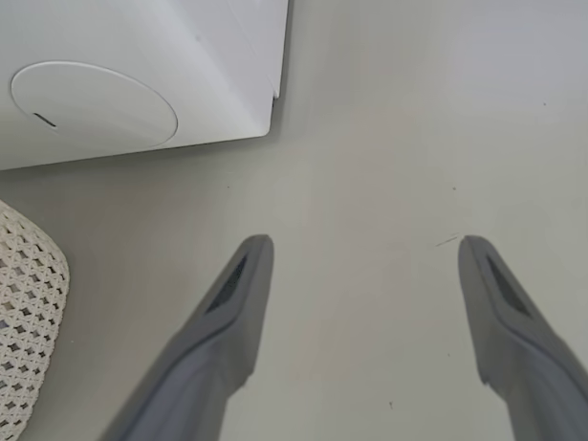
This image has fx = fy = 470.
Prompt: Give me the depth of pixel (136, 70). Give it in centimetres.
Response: About 28.6 cm.

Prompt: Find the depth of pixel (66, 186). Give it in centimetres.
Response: About 42.8 cm.

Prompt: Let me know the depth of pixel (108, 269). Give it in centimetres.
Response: About 37.8 cm.

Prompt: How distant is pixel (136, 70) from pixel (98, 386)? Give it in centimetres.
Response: About 21.2 cm.

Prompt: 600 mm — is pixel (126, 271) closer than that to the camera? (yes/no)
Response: Yes.

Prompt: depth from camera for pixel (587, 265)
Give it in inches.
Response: About 10.0 in.

